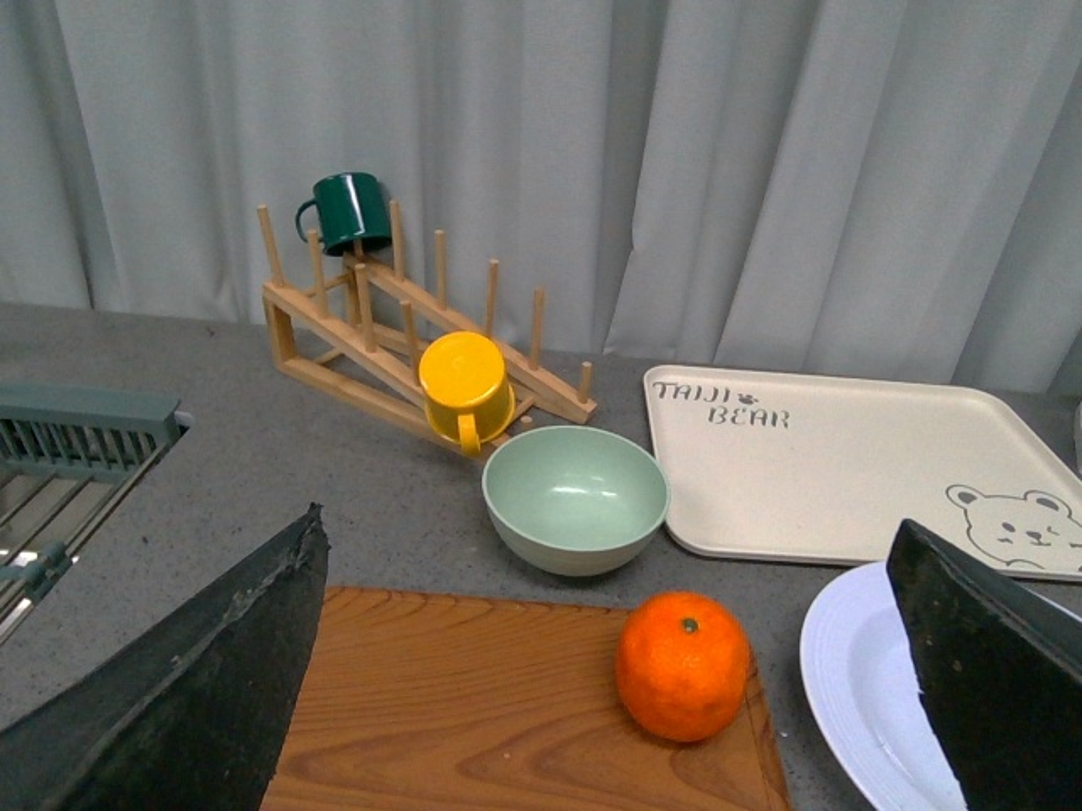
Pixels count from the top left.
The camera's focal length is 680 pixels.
Looking at the picture, what's the actual width of the orange seen at (682,664) (cm)? Tell me briefly.
=> The orange seen at (682,664) measures 7.3 cm across.
